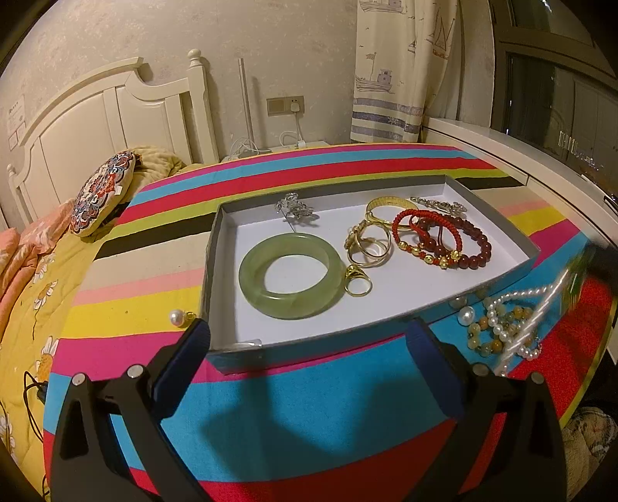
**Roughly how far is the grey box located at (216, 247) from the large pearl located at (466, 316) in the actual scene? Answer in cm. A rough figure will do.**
approx 20 cm

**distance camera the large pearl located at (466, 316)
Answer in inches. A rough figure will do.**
Approximately 5 in.

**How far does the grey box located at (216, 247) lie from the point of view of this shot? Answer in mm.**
It's about 194 mm away.

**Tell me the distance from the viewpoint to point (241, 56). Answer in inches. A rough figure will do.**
Somewhere near 30 in.

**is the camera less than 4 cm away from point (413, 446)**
No

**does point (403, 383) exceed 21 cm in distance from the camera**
No

